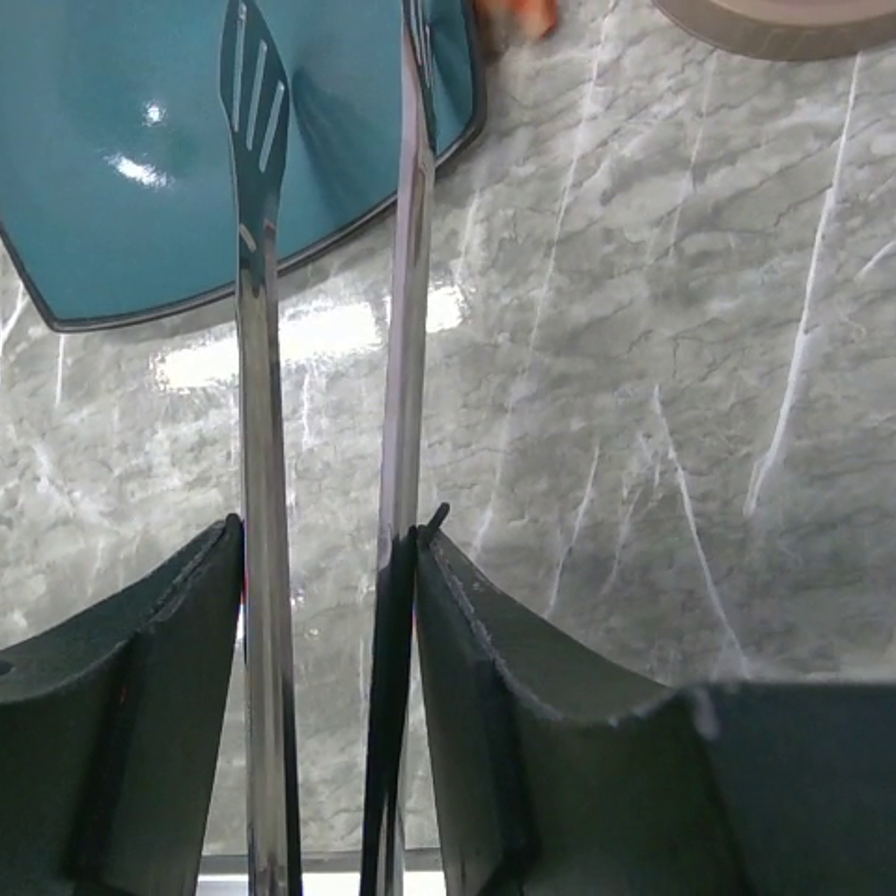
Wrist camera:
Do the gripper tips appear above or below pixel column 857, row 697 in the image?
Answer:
Above.
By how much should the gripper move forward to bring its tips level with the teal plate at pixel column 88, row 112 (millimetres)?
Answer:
177 millimetres.
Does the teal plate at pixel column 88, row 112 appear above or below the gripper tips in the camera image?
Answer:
Above.
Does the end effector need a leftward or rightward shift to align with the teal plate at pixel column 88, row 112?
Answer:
Left.
